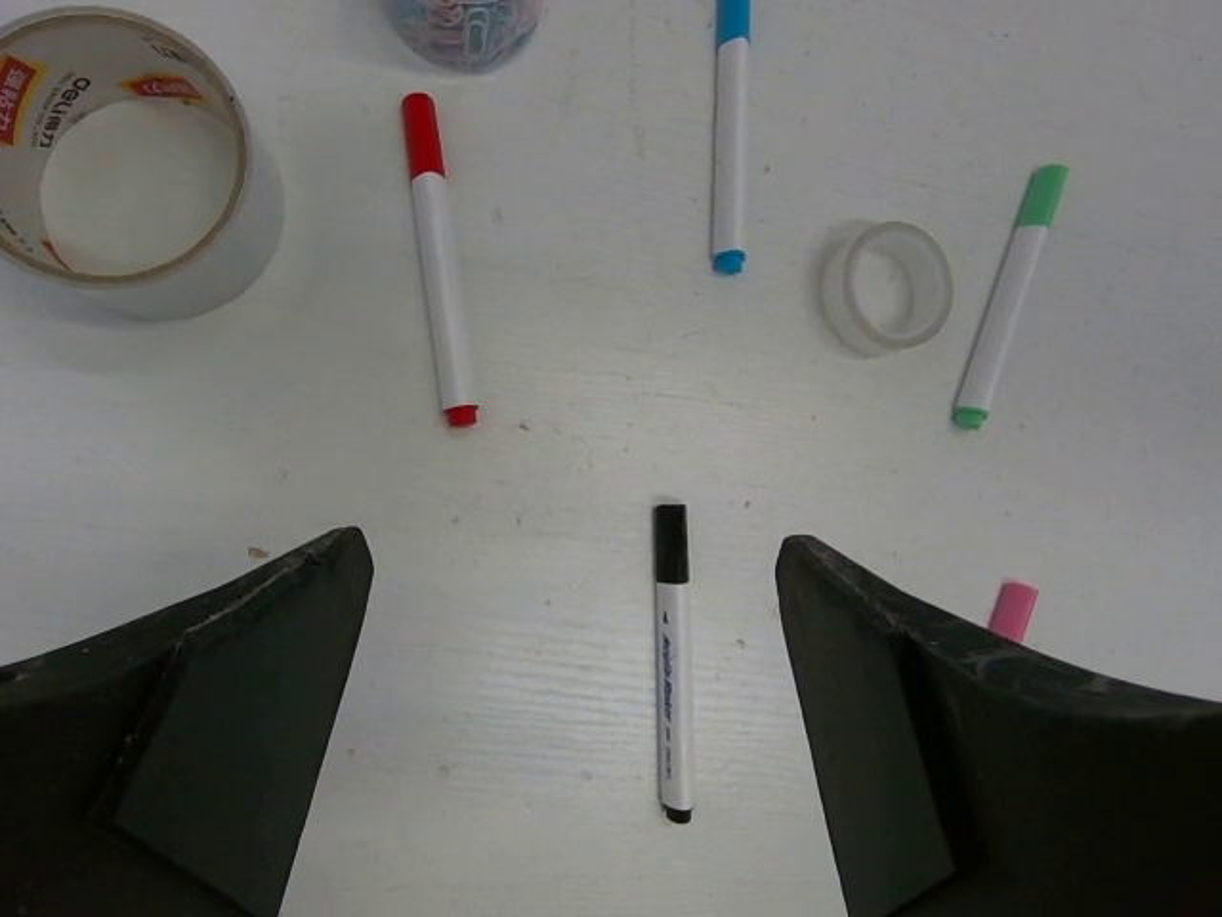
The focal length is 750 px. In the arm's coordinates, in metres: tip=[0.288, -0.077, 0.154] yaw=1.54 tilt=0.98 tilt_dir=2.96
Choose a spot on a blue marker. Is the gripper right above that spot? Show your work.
Blue marker: pixel (728, 167)
Going straight down, the gripper lands at: (502, 535)
Gap right in the picture ≈ 0.086 m
Gap up in the picture ≈ 0.146 m
Picture right, in the arm's axes = (cos(yaw), sin(yaw)) = (cos(1.54), sin(1.54)) = (0.031, 1.000)
Picture up, in the arm's axes = (-sin(yaw), cos(yaw)) = (-1.000, 0.031)
Move = gap right × picture right + gap up × picture up = 0.086 × (0.031, 1.000) + 0.146 × (-1.000, 0.031) = (-0.143, 0.091) m
New position = tip + move = (0.288, -0.077) + (-0.143, 0.091) = (0.145, 0.014) m
Length of the move = √((-0.143)² + 0.091²) = 0.169 m
Lined up (within 0.02 m)? 0.169 ≥ 0.02, so no
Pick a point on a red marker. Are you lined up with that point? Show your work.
Red marker: pixel (426, 163)
Going straight down, the gripper lands at: (502, 535)
Gap right in the picture ≈ -0.031 m
Gap up in the picture ≈ 0.136 m
Picture right, in the arm's axes = (cos(yaw), sin(yaw)) = (cos(1.54), sin(1.54)) = (0.031, 1.000)
Picture up, in the arm's axes = (-sin(yaw), cos(yaw)) = (-1.000, 0.031)
Move = gap right × picture right + gap up × picture up = -0.031 × (0.031, 1.000) + 0.136 × (-1.000, 0.031) = (-0.137, -0.027) m
New position = tip + move = (0.288, -0.077) + (-0.137, -0.027) = (0.151, -0.104) m
Length of the move = √((-0.137)² + (-0.027)²) = 0.140 m
Lined up (within 0.02 m)? 0.140 ≥ 0.02, so no
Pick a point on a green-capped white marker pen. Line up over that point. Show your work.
Green-capped white marker pen: pixel (974, 405)
Going straight down, the gripper lands at: (502, 535)
Gap right in the picture ≈ 0.193 m
Gap up in the picture ≈ 0.055 m
Picture right, in the arm's axes = (cos(yaw), sin(yaw)) = (cos(1.54), sin(1.54)) = (0.031, 1.000)
Picture up, in the arm's axes = (-sin(yaw), cos(yaw)) = (-1.000, 0.031)
Move = gap right × picture right + gap up × picture up = 0.193 × (0.031, 1.000) + 0.055 × (-1.000, 0.031) = (-0.049, 0.195) m
New position = tip + move = (0.288, -0.077) + (-0.049, 0.195) = (0.239, 0.118) m
Length of the move = √((-0.049)² + 0.195²) = 0.201 m
Lined up before the move (within 0.02 m)? 0.201 ≥ 0.02, so no
